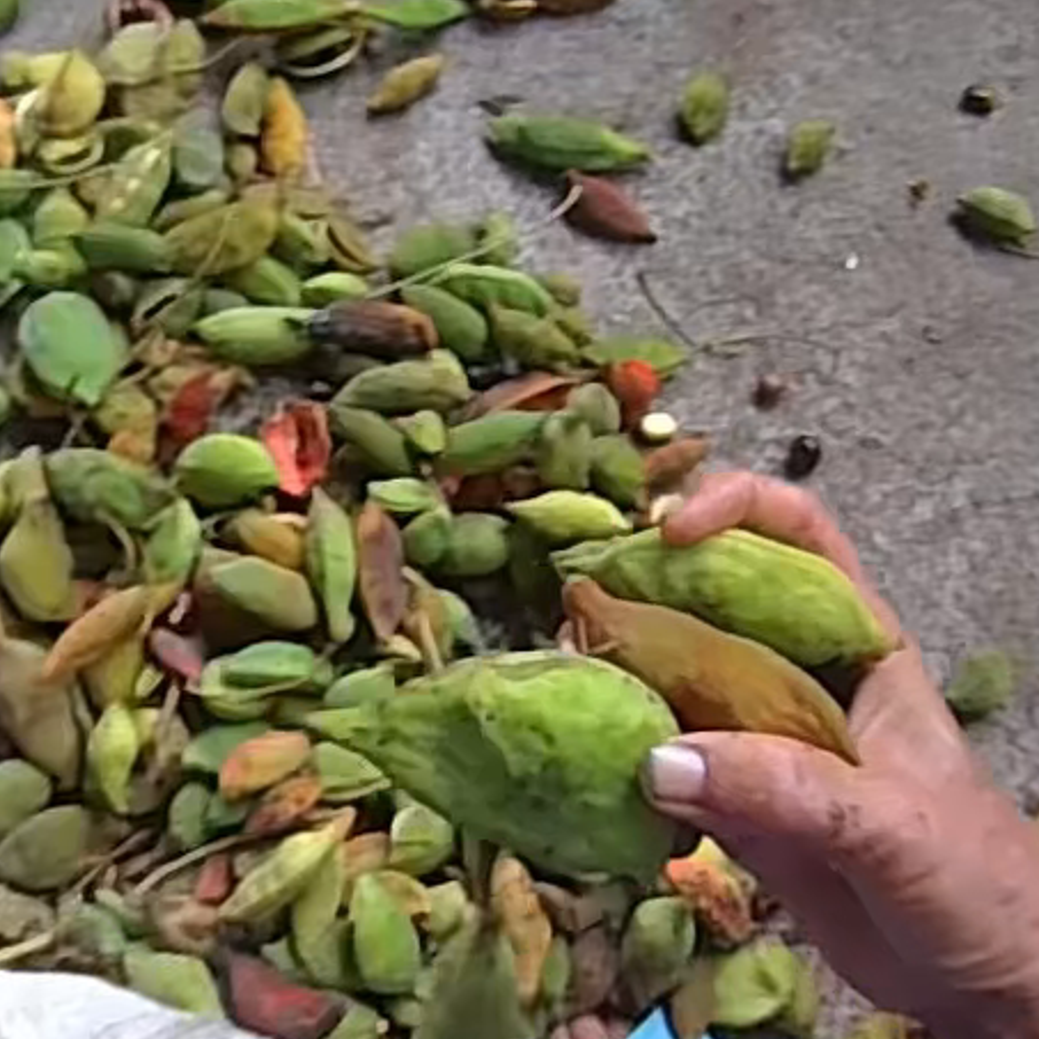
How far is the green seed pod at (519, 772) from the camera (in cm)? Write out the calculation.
Opposite edges: (323, 708), (658, 880)
Actual size ≈ 9.1 cm
Size in pixels = √((658 - 323)² + (880 - 708)²) = 377 px
Focal length ≈ 1290 px
Distance from the camera = focal length · actual size / size in pixels = 1290 · 9.1 / 377 = 31.1 cm
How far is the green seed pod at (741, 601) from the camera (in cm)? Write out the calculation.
Opposite edges: (583, 543), (882, 656)
Actual size ≈ 8.4 cm
Size in pixels = √((882 - 583)² + (656 - 543)²) = 320 px
Distance from the camera = focal length · actual size / size in pixels = 1290 · 8.4 / 320 = 33.9 cm
